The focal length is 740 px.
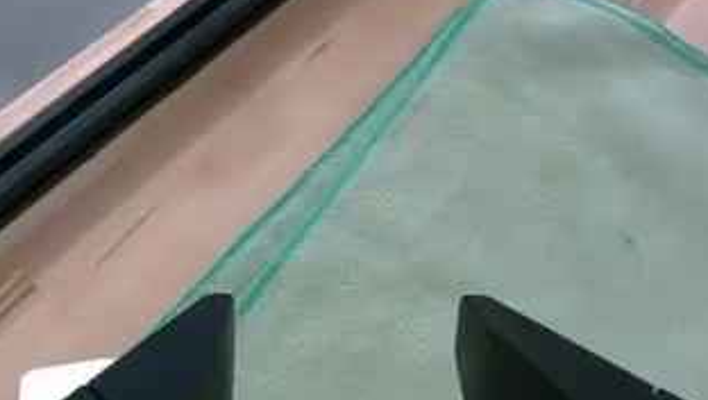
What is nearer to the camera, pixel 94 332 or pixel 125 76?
pixel 94 332

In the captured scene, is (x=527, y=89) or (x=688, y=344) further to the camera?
(x=527, y=89)

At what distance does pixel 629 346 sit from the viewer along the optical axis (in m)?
0.288

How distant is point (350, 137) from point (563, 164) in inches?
3.62

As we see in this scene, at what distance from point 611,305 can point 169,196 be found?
0.179 m

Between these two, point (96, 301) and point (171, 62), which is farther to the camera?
point (171, 62)

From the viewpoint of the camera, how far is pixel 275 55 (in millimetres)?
328

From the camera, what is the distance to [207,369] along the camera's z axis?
3.19 inches

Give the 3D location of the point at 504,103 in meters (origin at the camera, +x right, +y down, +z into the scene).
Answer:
(0.066, -0.043, 0.333)

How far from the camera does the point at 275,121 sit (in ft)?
1.023

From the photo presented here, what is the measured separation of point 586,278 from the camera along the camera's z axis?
29.9 centimetres

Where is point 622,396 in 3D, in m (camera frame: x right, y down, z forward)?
(0.027, 0.020, 0.075)

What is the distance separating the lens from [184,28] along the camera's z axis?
31.5 cm

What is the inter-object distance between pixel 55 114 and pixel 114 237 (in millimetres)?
54

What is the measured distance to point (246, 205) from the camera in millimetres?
291

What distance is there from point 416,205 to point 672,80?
0.474 feet

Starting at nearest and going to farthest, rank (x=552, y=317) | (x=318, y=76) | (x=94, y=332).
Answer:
(x=94, y=332) < (x=552, y=317) < (x=318, y=76)

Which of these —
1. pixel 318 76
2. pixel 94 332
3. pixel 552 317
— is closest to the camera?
pixel 94 332

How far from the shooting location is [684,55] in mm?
361

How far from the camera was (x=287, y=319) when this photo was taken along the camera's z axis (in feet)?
0.893

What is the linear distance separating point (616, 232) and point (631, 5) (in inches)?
5.04

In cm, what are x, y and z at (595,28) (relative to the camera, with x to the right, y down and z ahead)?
(11.4, -8.2, 36.1)

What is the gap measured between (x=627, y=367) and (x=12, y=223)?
0.789 feet
